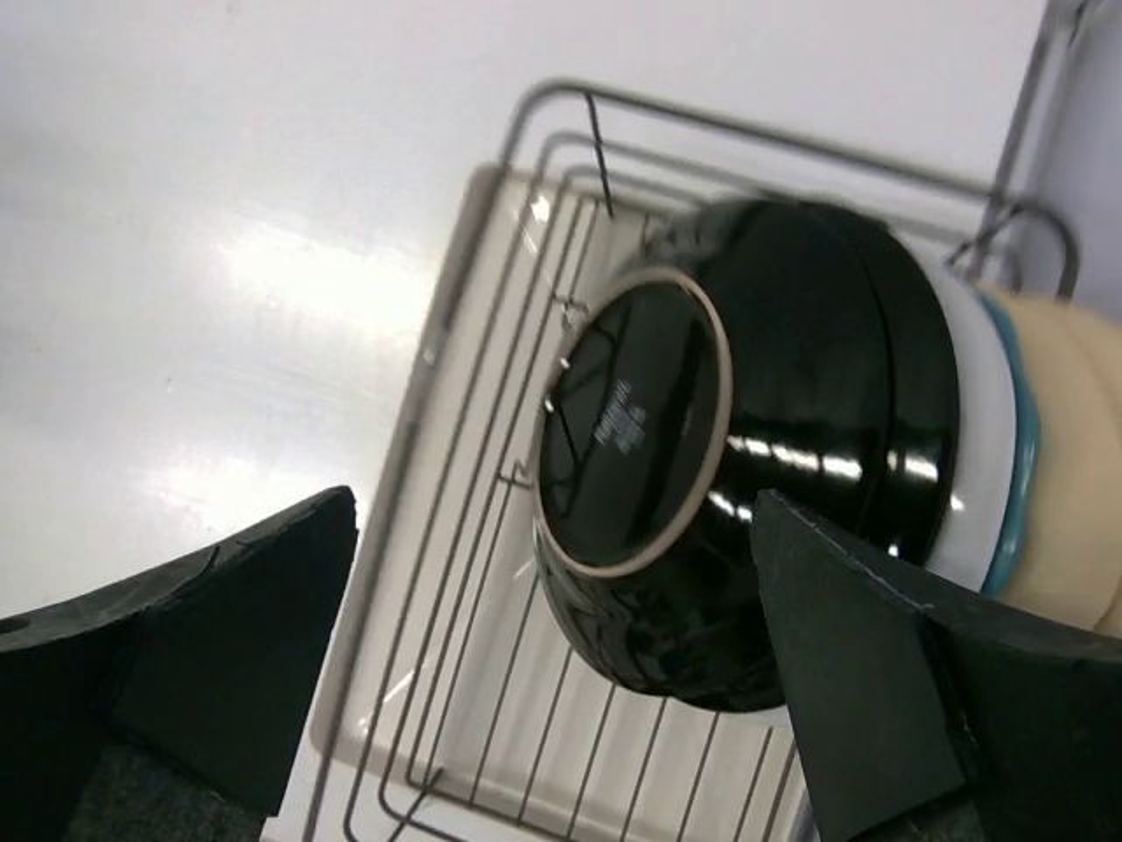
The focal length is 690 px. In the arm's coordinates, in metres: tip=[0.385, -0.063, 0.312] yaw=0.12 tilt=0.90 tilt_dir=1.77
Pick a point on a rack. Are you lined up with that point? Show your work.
Rack: pixel (493, 723)
Where the gripper would land if lowered straight down: (619, 457)
Error right in the image ≈ -0.074 m
Error up in the image ≈ -0.159 m
Image right, in the arm's axes = (cos(yaw), sin(yaw)) = (cos(0.12), sin(0.12)) = (0.993, 0.120)
Image up, in the arm's axes = (-sin(yaw), cos(yaw)) = (-0.120, 0.993)
Move = error right * image right + error up * image up = -0.074 * (0.993, 0.120) + (-0.159) * (-0.120, 0.993) = (-0.054, -0.167) m
Goal = tip + move = (0.385, -0.063) + (-0.054, -0.167) = (0.331, -0.230) m
Distance to move = sqrt((-0.054)^2 + (-0.167)^2) = 0.176 m
Lined up (within 0.02 m)? 0.176 >= 0.02, so no
